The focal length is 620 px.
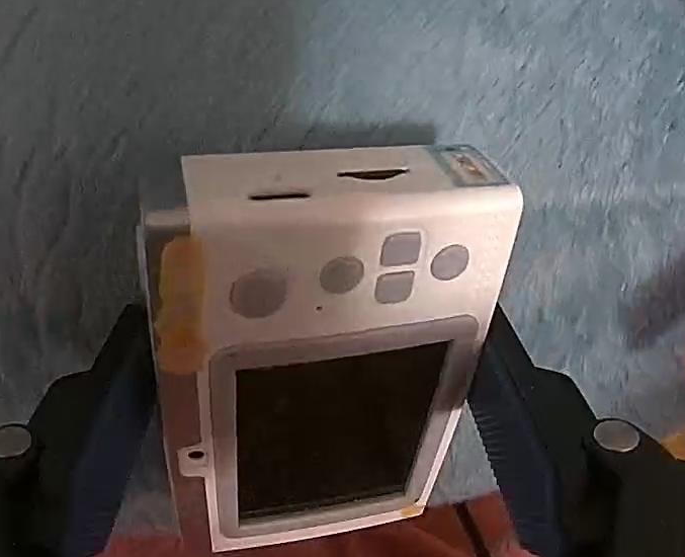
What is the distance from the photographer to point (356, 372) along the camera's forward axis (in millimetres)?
97

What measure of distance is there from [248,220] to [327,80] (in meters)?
0.025

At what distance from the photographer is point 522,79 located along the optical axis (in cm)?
9.3

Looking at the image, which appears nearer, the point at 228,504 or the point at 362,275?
the point at 362,275

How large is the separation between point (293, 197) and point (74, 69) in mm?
37

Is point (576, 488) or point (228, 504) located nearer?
point (576, 488)

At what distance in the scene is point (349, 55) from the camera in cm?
8.6

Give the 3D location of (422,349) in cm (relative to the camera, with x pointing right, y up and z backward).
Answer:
(1.3, -1.2, -9.8)

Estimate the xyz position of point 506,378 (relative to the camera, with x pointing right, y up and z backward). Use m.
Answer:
(0.025, -0.016, -0.094)

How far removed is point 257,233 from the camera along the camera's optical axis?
8.0 centimetres

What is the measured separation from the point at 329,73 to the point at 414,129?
0.65 inches

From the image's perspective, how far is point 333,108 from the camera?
90 millimetres

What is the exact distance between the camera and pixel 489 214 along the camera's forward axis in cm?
8.8

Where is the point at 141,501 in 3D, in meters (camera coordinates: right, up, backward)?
(-0.046, -0.054, -0.135)

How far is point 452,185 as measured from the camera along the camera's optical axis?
8.7cm

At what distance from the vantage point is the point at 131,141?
3.41 inches

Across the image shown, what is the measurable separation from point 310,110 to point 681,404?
139 mm

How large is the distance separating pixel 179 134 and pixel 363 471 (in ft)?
0.225

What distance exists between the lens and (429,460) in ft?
0.384

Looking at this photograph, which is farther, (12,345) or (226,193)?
(12,345)
